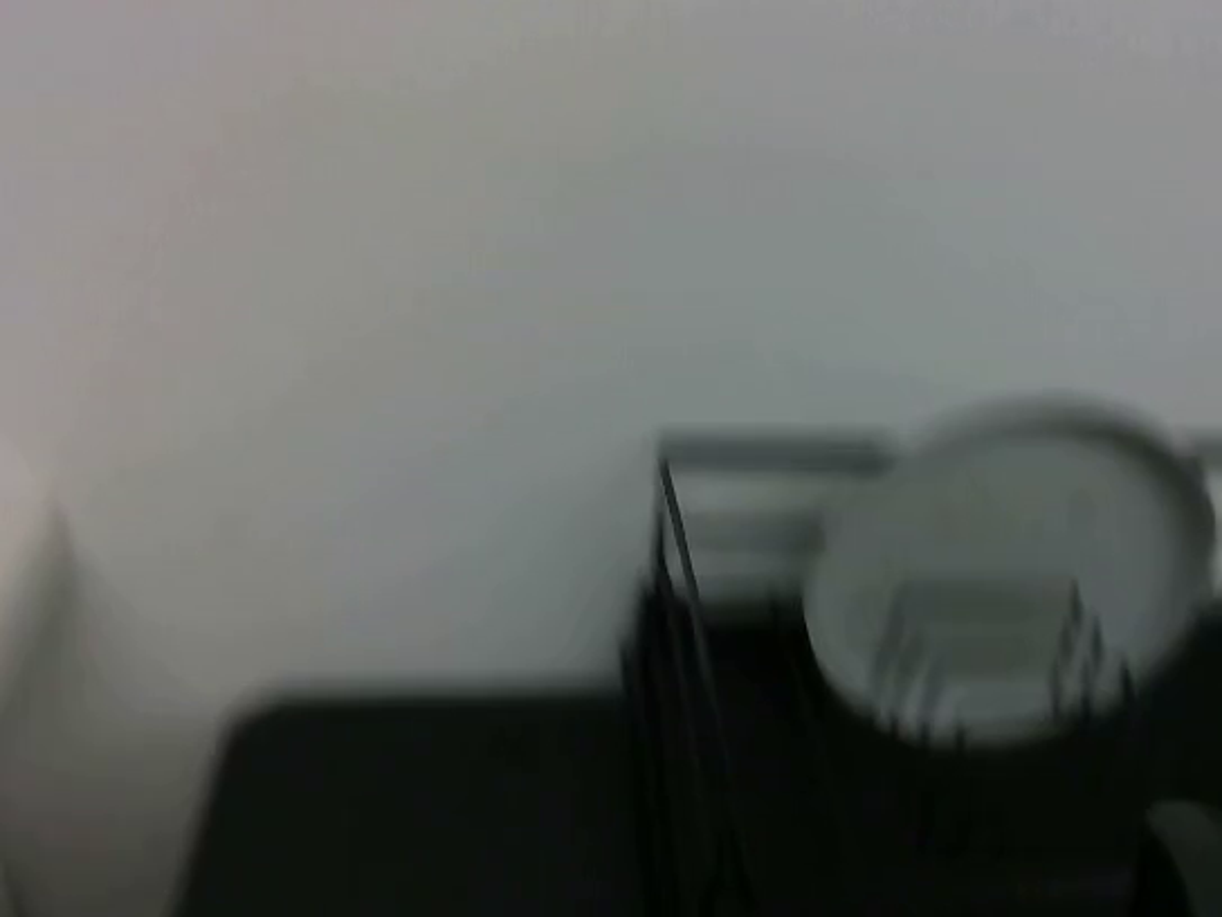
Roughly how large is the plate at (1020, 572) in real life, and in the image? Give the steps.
Real span ~ 19.6 cm
Edge pixels: (852, 703), (1180, 448)
Apparent span = sqrt((1180 - 852)**2 + (703 - 448)**2) = 415 px
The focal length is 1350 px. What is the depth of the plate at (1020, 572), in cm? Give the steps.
Depth = focal length * real span / apparent span = 1350 * 19.6 / 415 = 63.8 cm
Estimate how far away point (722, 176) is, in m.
0.603
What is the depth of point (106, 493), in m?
0.656
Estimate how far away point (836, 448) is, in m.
0.696
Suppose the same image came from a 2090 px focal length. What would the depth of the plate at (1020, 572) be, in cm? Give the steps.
Depth = focal length * real span / apparent span = 2090 * 19.6 / 415 = 98.7 cm
